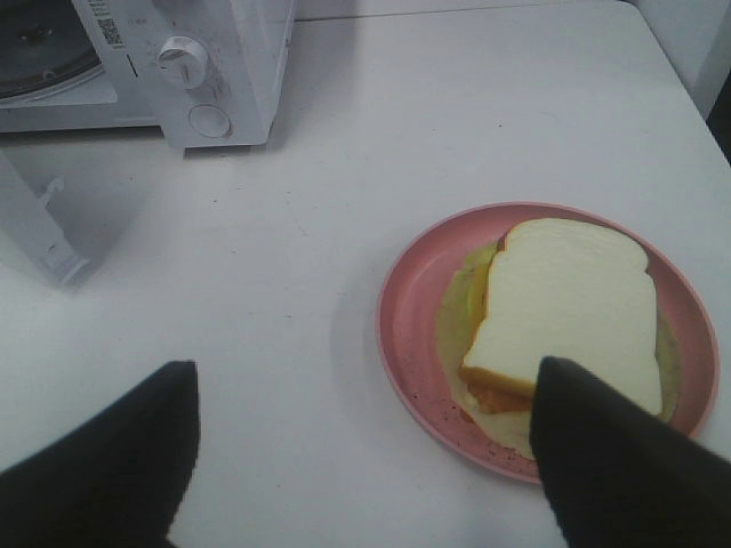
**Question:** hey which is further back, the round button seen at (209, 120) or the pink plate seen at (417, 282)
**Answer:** round button

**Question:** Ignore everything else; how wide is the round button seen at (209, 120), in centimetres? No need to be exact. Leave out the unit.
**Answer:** 4

